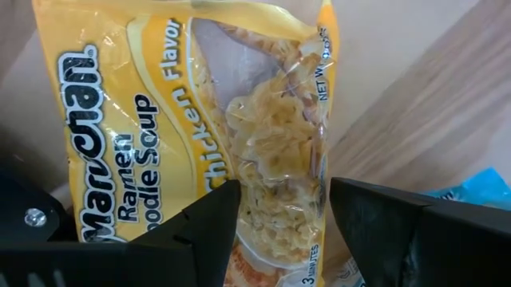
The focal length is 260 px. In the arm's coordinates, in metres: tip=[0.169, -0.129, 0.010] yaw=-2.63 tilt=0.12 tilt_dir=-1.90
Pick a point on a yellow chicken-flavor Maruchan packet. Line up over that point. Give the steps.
Yellow chicken-flavor Maruchan packet: pixel (200, 135)
Where the gripper would land: (281, 191)
Gap right in the image ≈ -0.031 m
Gap up in the image ≈ 0.026 m
Image right, in the arm's axes = (cos(yaw), sin(yaw)) = (cos(-2.63), sin(-2.63)) = (-0.872, -0.490)
Image up, in the arm's axes = (-sin(yaw), cos(yaw)) = (0.490, -0.872)
Move = gap right * image right + gap up * image up = -0.031 * (-0.872, -0.490) + 0.026 * (0.490, -0.872) = (0.040, -0.007) m
New position = tip + move = (0.169, -0.129) + (0.040, -0.007) = (0.209, -0.136) m
Length of the move = sqrt(0.040^2 + (-0.007)^2) = 0.041 m
Lined up to begin with (within 0.02 m)? 0.041 >= 0.02, so no
